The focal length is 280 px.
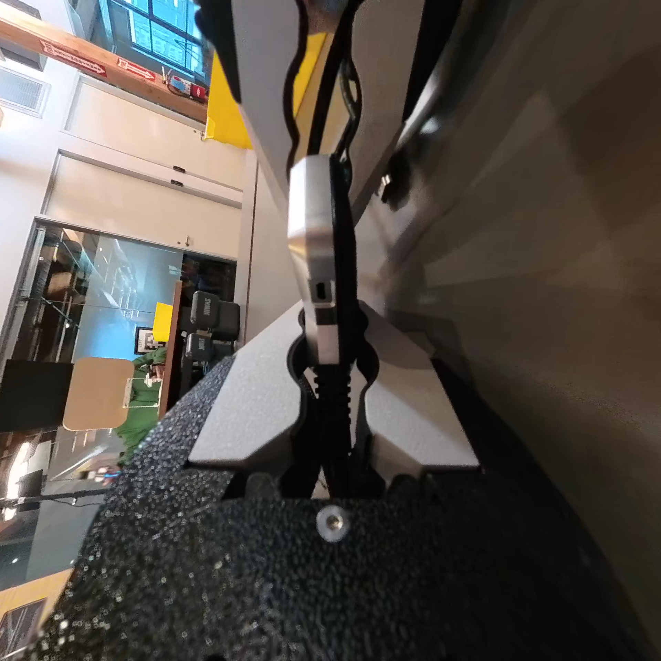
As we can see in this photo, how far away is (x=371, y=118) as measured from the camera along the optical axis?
0.120 meters

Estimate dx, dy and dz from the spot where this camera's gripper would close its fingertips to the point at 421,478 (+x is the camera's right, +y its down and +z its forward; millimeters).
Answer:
(20, 49, -89)

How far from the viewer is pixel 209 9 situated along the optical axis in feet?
0.332

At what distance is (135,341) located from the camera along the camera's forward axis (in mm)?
2295

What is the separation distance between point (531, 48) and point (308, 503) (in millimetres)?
163

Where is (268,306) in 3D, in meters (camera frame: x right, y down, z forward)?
(-0.086, -0.033, 0.382)

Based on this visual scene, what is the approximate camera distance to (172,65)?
439.1 cm

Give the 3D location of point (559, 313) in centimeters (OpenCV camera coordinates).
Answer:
(6.9, -0.5, 8.3)

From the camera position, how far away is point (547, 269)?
8.8 cm

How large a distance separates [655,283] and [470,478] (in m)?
0.065

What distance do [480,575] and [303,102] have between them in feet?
1.429

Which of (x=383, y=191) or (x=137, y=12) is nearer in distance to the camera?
(x=383, y=191)

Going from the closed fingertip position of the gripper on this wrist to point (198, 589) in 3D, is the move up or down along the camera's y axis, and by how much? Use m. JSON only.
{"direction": "down", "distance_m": 0.055}

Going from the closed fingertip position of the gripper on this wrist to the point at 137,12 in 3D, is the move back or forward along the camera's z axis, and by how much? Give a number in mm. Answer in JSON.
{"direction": "forward", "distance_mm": 3834}

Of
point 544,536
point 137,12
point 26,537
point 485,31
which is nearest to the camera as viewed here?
point 544,536

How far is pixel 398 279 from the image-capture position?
0.150 m

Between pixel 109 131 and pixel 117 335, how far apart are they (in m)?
2.784

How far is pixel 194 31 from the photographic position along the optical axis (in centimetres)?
416.9

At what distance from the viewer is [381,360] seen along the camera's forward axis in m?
0.093

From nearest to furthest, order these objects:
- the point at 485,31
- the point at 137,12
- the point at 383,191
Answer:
the point at 485,31 < the point at 383,191 < the point at 137,12

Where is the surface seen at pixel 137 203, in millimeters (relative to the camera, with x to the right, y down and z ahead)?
(-2585, -1692, 3708)

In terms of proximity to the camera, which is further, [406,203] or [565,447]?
[406,203]

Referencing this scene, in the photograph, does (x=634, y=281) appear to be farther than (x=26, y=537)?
No

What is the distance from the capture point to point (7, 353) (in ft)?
9.314

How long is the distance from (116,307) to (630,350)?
424.4cm

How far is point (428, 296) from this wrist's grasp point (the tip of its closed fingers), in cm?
5.1

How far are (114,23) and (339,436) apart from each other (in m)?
6.707
